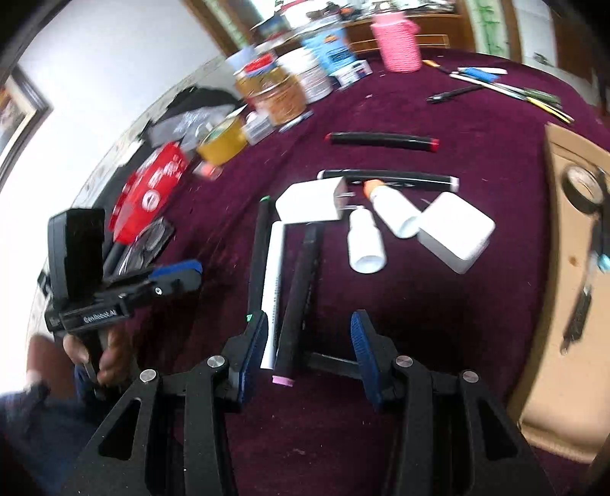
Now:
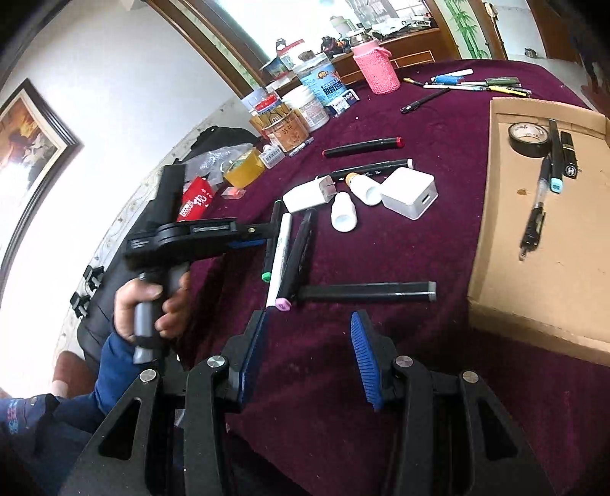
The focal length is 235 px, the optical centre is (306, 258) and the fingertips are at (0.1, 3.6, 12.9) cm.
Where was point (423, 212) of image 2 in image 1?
[472, 265]
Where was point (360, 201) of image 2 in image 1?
[388, 229]
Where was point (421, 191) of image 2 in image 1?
[478, 242]
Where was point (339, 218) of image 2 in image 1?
[363, 260]
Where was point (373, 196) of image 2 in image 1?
[409, 228]
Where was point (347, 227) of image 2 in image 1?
[370, 269]
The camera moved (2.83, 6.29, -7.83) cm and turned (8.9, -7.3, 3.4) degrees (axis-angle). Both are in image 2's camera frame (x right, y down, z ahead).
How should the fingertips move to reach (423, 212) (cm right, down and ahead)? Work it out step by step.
Match in image 1: (472, 265)
Lens distortion: too large to triangulate
Depth ≈ 20.8 cm
Right of the camera ≈ 11.5 cm
Down from the camera ≈ -4.5 cm
From the fingertips = (right, down, depth) − fingertips = (11.5, -4.5, 20.8) − (0.1, 3.6, 12.9) = (11.4, -8.1, 7.9) cm
Between the fingers? no
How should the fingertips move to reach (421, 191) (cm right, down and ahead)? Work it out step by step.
Match in image 1: (478, 242)
Lens distortion: too large to triangulate
Depth ≈ 19.4 cm
Right of the camera ≈ 10.7 cm
Down from the camera ≈ -6.2 cm
From the fingertips = (right, down, depth) − fingertips = (10.7, -6.2, 19.4) − (0.1, 3.6, 12.9) = (10.6, -9.8, 6.5) cm
Between the fingers? no
